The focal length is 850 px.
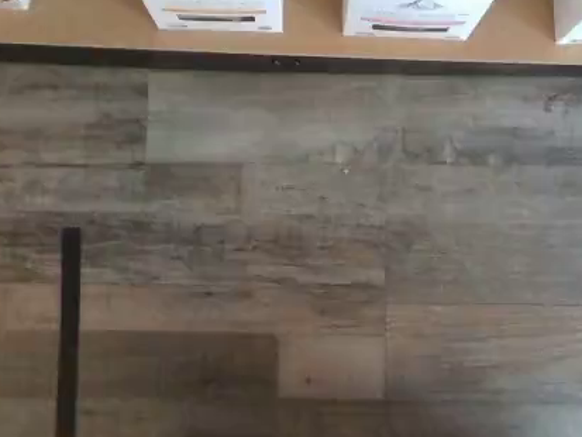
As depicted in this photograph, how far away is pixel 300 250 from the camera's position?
0.865m

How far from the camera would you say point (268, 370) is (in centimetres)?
85.5

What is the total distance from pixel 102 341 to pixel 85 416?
0.241 ft

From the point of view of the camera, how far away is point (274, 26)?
794mm

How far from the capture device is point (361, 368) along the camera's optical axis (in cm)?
85.3

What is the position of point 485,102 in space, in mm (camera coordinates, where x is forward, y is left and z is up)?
(877, -203, 121)

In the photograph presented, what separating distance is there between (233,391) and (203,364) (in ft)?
0.130

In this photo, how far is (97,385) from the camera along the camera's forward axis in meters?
0.857

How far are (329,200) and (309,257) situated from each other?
61mm

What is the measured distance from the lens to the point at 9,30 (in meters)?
0.815

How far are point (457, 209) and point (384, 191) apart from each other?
0.077 meters

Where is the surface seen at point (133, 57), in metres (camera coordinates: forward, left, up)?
(0.856, 0.159, 0.162)

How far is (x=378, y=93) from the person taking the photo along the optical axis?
2.887ft

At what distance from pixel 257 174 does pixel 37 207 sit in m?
0.225

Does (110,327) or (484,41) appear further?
(110,327)

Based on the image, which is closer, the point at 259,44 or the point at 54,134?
the point at 259,44

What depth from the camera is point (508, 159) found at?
34.28 inches

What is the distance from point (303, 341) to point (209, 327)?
0.096 m

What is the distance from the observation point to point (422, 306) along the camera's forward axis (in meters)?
0.857

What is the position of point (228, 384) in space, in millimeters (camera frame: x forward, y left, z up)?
(855, 61, -164)
